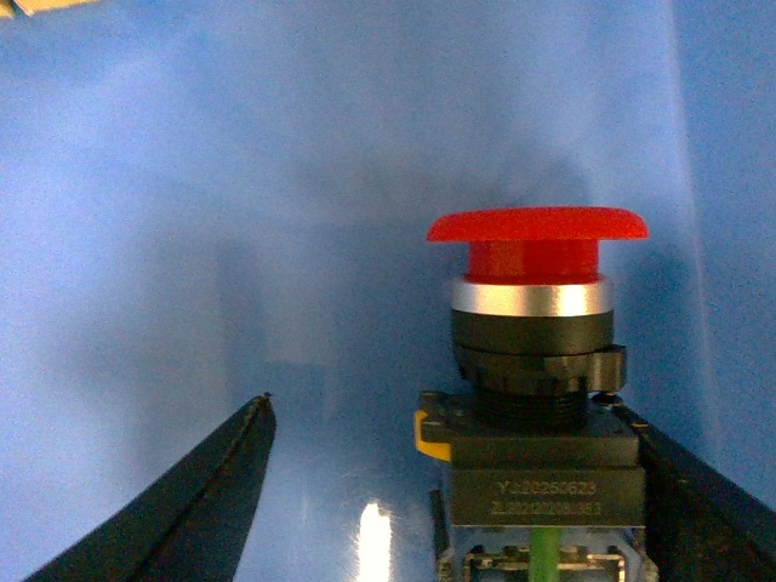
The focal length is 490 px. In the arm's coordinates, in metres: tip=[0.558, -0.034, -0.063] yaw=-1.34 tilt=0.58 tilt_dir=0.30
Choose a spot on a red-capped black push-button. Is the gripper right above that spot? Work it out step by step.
Red-capped black push-button: pixel (534, 365)
Going straight down, the gripper lands at: (429, 399)
Gap right in the picture ≈ 0.016 m
Gap up in the picture ≈ 0.010 m
Picture right, in the arm's axes = (cos(yaw), sin(yaw)) = (cos(-1.34), sin(-1.34)) = (0.229, -0.973)
Picture up, in the arm's axes = (-sin(yaw), cos(yaw)) = (0.973, 0.229)
Move = gap right · picture right + gap up · picture up = 0.016 · (0.229, -0.973) + 0.010 · (0.973, 0.229) = (0.013, -0.013) m
Goal = tip + move = (0.558, -0.034) + (0.013, -0.013) = (0.571, -0.047) m
Distance to move = √(0.013² + (-0.013)²) = 0.018 m
Lined up (within 0.02 m)? 0.018 < 0.02, so yes
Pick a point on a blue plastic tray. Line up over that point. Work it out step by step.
Blue plastic tray: pixel (244, 182)
Going straight down, the gripper lands at: (429, 399)
Gap right in the picture ≈ -0.046 m
Gap up in the picture ≈ 0.050 m
Picture right, in the arm's axes = (cos(yaw), sin(yaw)) = (cos(-1.34), sin(-1.34)) = (0.229, -0.973)
Picture up, in the arm's axes = (-sin(yaw), cos(yaw)) = (0.973, 0.229)
Move = gap right · picture right + gap up · picture up = -0.046 · (0.229, -0.973) + 0.050 · (0.973, 0.229) = (0.038, 0.056) m
Goal = tip + move = (0.558, -0.034) + (0.038, 0.056) = (0.596, 0.022) m
Distance to move = √(0.038² + 0.056²) = 0.068 m
Already lined up (within 0.02 m)? 0.068 ≥ 0.02, so no
